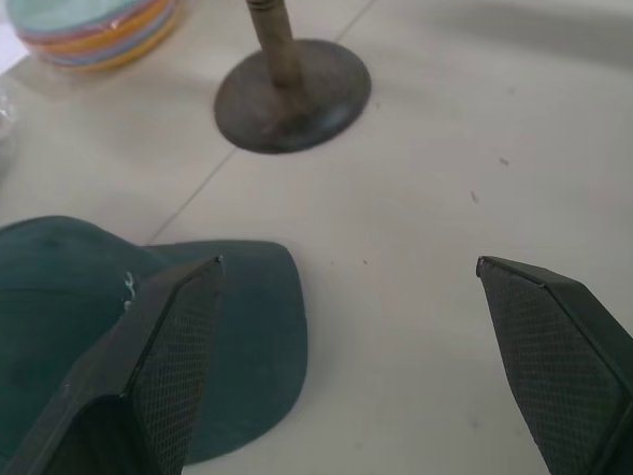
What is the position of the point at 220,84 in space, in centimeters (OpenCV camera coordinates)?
(-9.7, -15.5, 42.6)

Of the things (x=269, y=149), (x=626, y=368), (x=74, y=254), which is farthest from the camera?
(x=269, y=149)

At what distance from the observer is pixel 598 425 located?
0.207 feet

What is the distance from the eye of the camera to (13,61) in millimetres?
534

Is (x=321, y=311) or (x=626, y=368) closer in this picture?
(x=626, y=368)

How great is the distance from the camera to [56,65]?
1.552 ft

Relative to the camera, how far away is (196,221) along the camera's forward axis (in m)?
0.35

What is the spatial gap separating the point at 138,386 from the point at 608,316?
2.93 inches

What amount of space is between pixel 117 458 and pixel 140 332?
18mm

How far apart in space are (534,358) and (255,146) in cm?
32.8

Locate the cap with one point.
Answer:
(87,296)

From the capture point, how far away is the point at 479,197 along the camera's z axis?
1.012ft

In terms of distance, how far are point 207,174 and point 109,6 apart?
0.24 m

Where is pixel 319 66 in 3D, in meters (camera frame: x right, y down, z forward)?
(0.003, -0.163, 0.401)

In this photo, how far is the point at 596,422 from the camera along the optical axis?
6.3cm

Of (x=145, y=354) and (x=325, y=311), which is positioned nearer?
(x=145, y=354)

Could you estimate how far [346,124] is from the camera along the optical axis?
37.2 cm

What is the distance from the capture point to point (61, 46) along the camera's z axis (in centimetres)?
44.1
